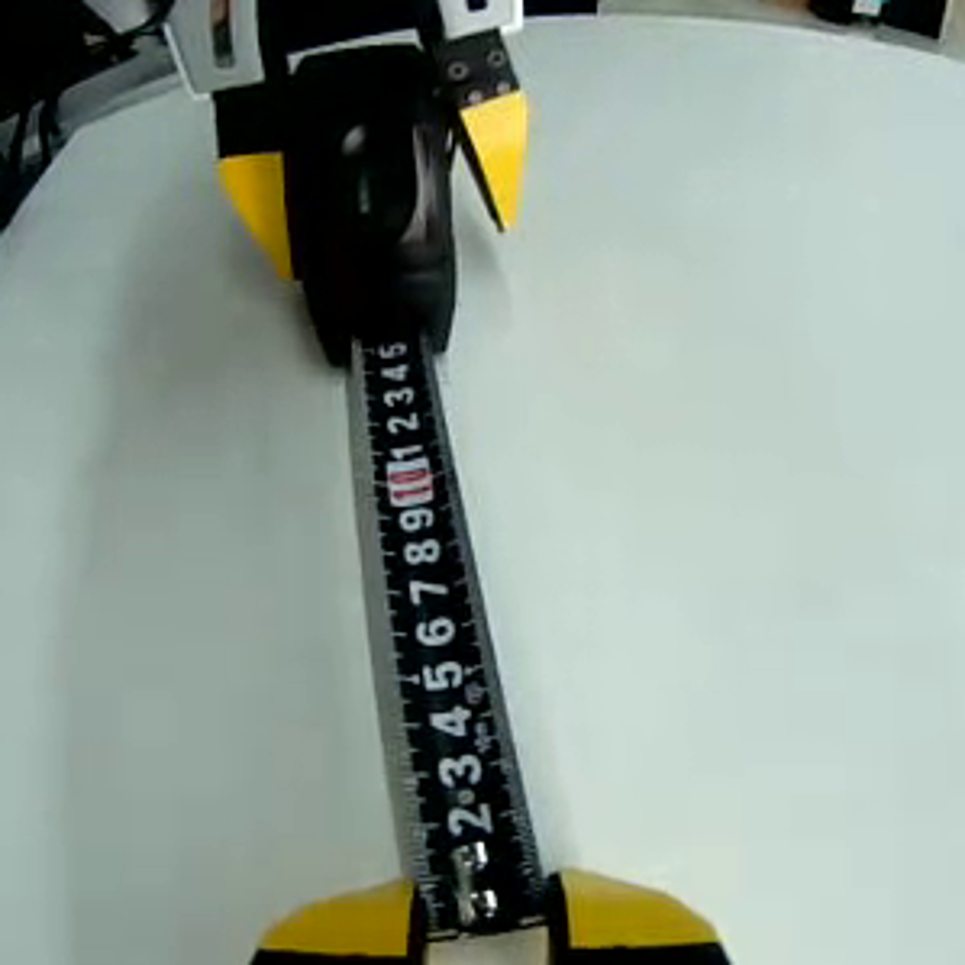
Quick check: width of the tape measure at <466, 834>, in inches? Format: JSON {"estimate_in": 0.9}
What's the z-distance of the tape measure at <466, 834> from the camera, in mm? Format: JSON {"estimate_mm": 114}
